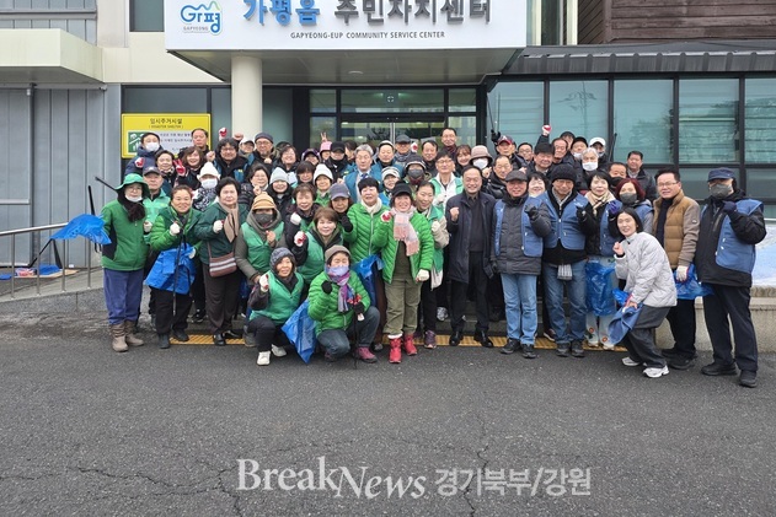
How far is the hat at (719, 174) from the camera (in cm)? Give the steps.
Opposite edges: (707, 177), (735, 173)
Real span ≈ 21.7 cm
Span in pixels = sqrt((735 - 707)^2 + (177 - 173)^2) = 28 px
Focal length ≈ 570 px
Depth = focal length * real span / span in pixels = 570 * 21.7 / 28 = 441.8 cm
